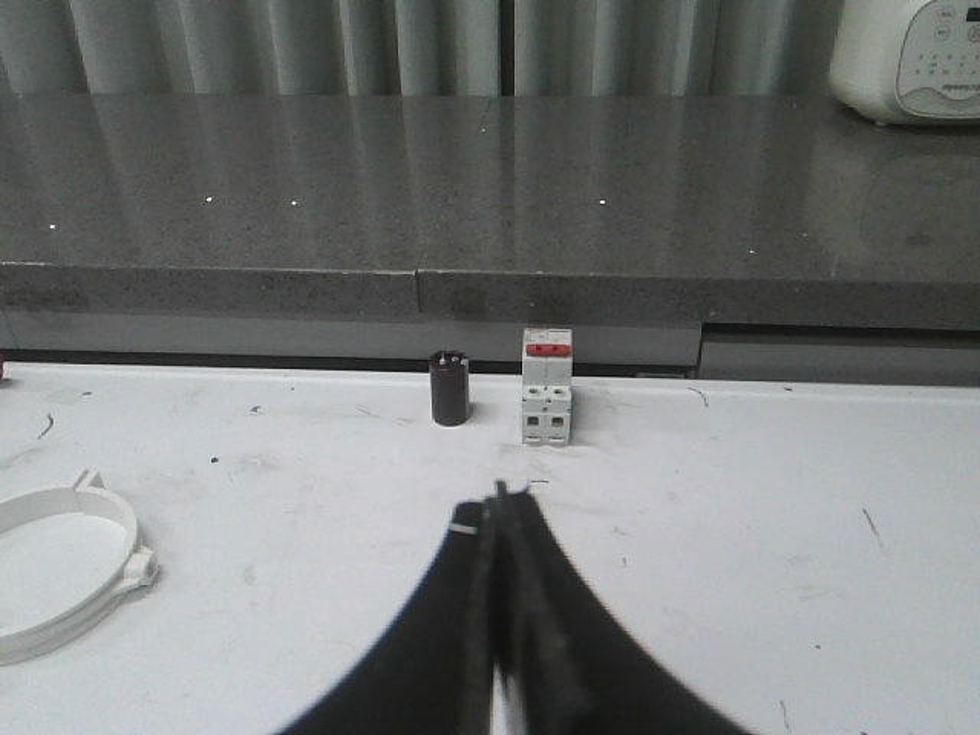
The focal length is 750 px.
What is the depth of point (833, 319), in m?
0.570
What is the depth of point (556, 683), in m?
0.068
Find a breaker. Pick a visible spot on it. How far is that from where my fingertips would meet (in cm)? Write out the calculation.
Where the fingertips would meet: at (504, 556), depth ≈ 11.7 cm
Breaker: at (545, 359), depth ≈ 52.7 cm
Forward = object depth - fingertip depth = 52.7 - 11.7 = 41.0 cm
Right of the fingertips ≈ 4.0 cm
Down from the fingertips ≈ -2.5 cm
Straight-line distance = sqrt(forward^2 + right^2 + down^2) = sqrt(41.0^2 + 4.0^2 + (-2.5)^2) = 41.3 cm
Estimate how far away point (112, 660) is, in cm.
40.1
